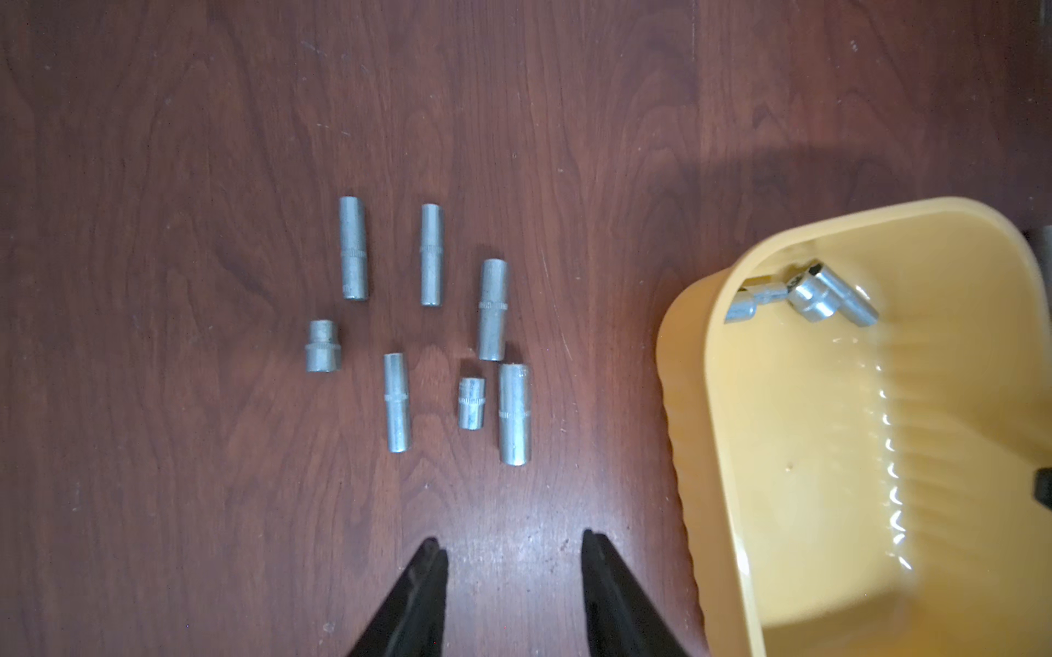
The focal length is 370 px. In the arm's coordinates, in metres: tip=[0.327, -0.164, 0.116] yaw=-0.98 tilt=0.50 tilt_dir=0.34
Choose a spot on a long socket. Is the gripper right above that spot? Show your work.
Long socket: at (396, 381)
Going straight down, the gripper lands at: (496, 438)
Error right in the image ≈ -0.050 m
Error up in the image ≈ 0.028 m
Image right, in the arm's axes = (cos(yaw), sin(yaw)) = (cos(-0.98), sin(-0.98)) = (0.557, -0.830)
Image up, in the arm's axes = (-sin(yaw), cos(yaw)) = (0.830, 0.557)
Move = error right × image right + error up × image up = -0.050 × (0.557, -0.830) + 0.028 × (0.830, 0.557) = (-0.005, 0.057) m
Target = tip + move = (0.327, -0.164) + (-0.005, 0.057) = (0.322, -0.107) m
Length of the move = √((-0.005)² + 0.057²) = 0.057 m
Lined up (within 0.02 m)? 0.057 ≥ 0.02, so no
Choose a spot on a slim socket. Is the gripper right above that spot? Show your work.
Slim socket: at (352, 213)
Going straight down, the gripper lands at: (496, 438)
Error right in the image ≈ -0.070 m
Error up in the image ≈ 0.106 m
Image right, in the arm's axes = (cos(yaw), sin(yaw)) = (cos(-0.98), sin(-0.98)) = (0.557, -0.830)
Image up, in the arm's axes = (-sin(yaw), cos(yaw)) = (0.830, 0.557)
Move = error right × image right + error up × image up = -0.070 × (0.557, -0.830) + 0.106 × (0.830, 0.557) = (0.049, 0.117) m
Target = tip + move = (0.327, -0.164) + (0.049, 0.117) = (0.376, -0.047) m
Length of the move = √(0.049² + 0.117²) = 0.127 m
Lined up (within 0.02 m)? 0.127 ≥ 0.02, so no
